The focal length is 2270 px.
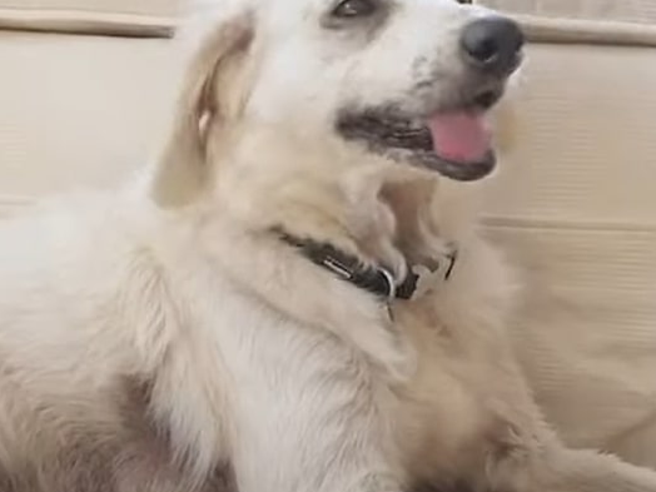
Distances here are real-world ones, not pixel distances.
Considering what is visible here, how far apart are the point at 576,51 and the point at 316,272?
12.9 inches

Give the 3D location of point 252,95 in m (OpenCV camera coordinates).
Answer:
(-0.06, -0.11, 1.73)

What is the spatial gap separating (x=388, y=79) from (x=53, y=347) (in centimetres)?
33

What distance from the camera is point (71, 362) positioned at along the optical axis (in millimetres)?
1727

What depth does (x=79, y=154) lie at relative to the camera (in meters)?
1.92

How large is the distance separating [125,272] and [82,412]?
12 centimetres

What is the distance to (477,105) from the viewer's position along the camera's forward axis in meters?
1.67

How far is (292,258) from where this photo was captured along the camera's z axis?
173 centimetres

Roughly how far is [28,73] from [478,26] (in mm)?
455

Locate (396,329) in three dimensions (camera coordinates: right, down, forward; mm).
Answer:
(50, 63, 1726)

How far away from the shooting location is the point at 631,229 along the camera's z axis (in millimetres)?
1904

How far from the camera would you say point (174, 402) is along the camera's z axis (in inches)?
67.9

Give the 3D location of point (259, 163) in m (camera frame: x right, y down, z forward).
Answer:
(-0.05, -0.06, 1.73)

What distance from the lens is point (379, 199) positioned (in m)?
1.73

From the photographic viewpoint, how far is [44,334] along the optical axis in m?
1.73

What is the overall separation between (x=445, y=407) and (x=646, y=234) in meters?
0.27

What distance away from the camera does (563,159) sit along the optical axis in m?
1.89

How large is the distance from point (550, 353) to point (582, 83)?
0.22m
